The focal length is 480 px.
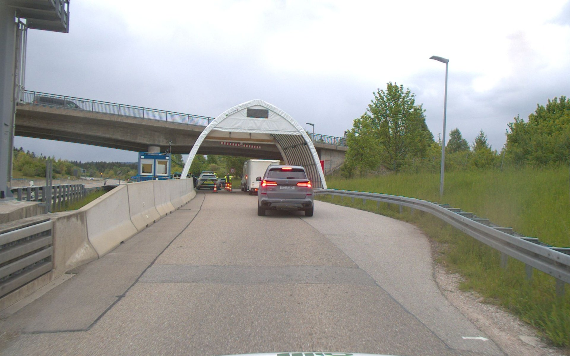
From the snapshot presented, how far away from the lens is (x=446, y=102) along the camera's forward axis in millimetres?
20806

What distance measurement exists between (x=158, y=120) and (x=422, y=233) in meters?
44.1

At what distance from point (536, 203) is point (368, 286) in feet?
29.0

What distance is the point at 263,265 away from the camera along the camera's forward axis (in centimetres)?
799

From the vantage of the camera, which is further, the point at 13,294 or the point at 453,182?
the point at 453,182

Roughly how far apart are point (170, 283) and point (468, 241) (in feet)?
21.8

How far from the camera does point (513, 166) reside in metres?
21.2

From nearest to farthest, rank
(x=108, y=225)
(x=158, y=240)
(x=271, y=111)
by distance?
1. (x=108, y=225)
2. (x=158, y=240)
3. (x=271, y=111)

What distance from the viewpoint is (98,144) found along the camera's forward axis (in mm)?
57602

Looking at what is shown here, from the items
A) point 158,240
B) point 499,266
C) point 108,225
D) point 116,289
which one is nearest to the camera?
point 116,289

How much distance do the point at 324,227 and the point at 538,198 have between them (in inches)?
249

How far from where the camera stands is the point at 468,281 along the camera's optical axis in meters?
7.23

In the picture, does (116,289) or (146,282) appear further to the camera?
(146,282)

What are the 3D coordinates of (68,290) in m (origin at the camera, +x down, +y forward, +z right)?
(1.43, 6.23, -2.88)

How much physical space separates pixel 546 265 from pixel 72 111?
48134 millimetres

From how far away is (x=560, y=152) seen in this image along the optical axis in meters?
22.8

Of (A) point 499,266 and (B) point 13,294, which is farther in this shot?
(A) point 499,266

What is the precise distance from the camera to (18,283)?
5.50 metres

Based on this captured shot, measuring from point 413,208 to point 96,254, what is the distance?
36.1ft

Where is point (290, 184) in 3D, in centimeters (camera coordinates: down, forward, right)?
(29, 1596, 2)

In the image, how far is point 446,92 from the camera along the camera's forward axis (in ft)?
68.3

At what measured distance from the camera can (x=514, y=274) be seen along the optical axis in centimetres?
709

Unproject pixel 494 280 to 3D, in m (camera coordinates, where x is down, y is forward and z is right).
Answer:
(1.45, 6.89, 2.94)
